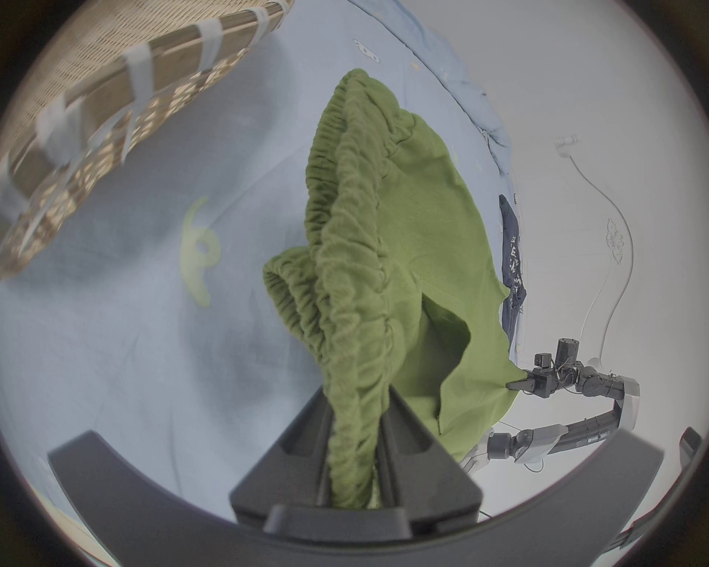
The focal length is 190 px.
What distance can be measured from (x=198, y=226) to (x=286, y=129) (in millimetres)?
95

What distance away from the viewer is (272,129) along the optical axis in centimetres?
10.6

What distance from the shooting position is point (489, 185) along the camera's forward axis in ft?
1.573

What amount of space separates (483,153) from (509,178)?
0.592 m

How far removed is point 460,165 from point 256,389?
46.6cm

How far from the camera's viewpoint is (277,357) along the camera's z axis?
112mm

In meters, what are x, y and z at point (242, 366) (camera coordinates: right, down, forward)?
(-0.068, 0.049, 0.098)

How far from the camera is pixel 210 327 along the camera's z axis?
88mm

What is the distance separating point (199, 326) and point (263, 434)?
85 mm

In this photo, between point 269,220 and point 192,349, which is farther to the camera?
point 269,220

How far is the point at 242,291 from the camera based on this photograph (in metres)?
0.100

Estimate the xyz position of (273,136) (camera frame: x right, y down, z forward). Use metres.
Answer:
(-0.058, -0.104, 0.107)

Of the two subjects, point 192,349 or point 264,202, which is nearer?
point 192,349

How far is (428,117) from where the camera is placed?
0.837 ft

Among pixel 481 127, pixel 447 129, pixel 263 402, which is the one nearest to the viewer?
pixel 263 402

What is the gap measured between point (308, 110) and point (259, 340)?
0.182m

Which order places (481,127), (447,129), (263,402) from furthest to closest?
(481,127), (447,129), (263,402)

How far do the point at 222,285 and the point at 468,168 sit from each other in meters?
0.498

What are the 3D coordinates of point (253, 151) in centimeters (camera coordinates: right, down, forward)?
(-6.6, -8.7, 10.0)

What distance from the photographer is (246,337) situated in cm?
10.1

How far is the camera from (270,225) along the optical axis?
11.0 cm

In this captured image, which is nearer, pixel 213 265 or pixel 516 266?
pixel 213 265

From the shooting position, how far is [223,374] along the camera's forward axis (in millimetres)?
91
